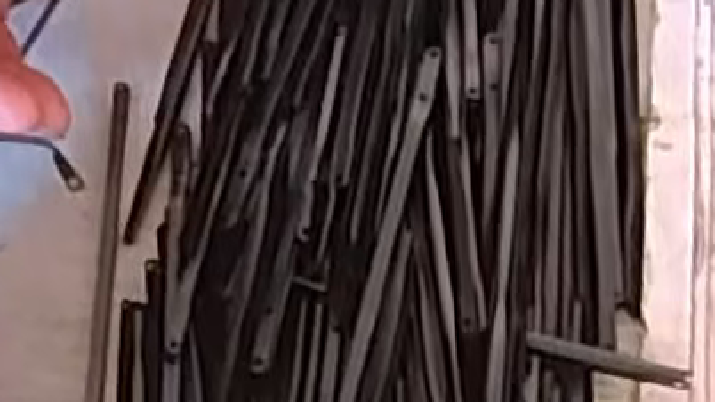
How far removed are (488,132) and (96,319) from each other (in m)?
0.093

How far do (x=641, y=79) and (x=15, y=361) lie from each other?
14.8 cm

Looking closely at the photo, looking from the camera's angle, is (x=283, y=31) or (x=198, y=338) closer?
(x=198, y=338)

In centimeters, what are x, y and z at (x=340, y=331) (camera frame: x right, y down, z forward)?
(-0.3, 2.6, 27.0)

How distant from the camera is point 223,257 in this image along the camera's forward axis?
0.921ft

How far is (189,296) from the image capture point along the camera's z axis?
0.911 feet

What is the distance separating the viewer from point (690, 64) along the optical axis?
11.82 inches

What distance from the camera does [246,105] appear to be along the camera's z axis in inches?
11.45

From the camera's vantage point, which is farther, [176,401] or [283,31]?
[283,31]

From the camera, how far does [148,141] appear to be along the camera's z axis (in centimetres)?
30.4

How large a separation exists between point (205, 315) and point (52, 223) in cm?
4.8

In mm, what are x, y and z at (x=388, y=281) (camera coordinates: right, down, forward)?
(6, 16, 275)

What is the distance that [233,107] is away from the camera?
0.291 m

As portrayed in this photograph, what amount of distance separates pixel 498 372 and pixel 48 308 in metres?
0.100

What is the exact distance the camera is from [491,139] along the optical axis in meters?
0.290

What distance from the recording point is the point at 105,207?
0.991 feet

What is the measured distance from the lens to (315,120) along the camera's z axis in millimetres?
294

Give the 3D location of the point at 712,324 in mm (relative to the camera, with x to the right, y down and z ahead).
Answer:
(72, 25, 274)

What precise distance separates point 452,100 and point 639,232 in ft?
0.160
